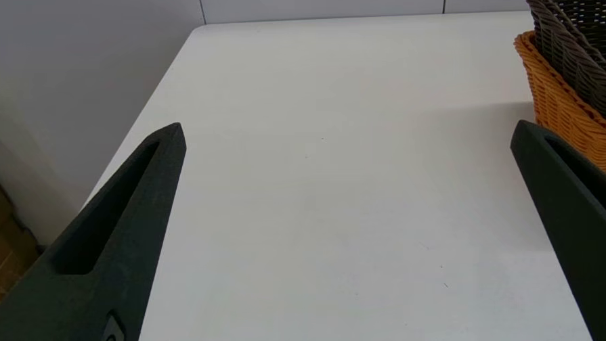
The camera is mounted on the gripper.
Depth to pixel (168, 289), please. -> Approx. 0.346 metres.
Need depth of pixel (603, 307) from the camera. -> Approx. 0.082 metres.
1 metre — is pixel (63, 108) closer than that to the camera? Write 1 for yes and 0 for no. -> 1
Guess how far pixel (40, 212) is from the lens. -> Approx. 1.058 metres.
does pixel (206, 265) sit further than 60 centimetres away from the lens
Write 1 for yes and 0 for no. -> 0
